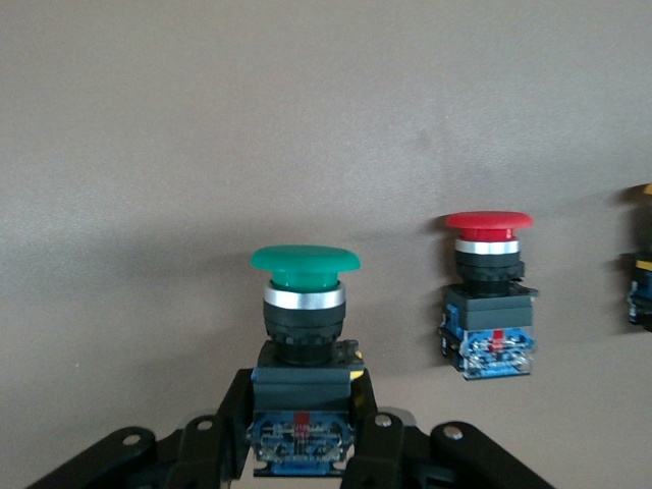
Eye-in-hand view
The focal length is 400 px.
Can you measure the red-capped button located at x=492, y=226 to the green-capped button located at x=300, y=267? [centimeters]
10 centimeters

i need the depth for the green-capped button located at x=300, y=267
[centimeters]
13 centimeters

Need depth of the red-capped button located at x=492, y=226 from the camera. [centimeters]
18 centimeters

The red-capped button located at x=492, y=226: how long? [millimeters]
35 millimeters

